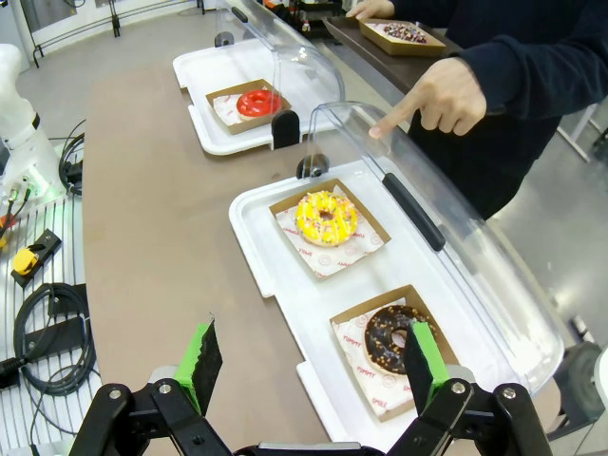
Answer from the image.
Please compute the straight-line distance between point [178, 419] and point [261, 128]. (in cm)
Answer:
About 62.1 centimeters, straight-line.
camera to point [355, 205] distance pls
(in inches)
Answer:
I'd estimate 21.1 inches.
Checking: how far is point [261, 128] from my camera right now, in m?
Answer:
That's 0.644 meters.
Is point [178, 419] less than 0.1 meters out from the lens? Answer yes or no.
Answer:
Yes.
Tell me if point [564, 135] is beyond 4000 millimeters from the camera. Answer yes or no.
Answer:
No.
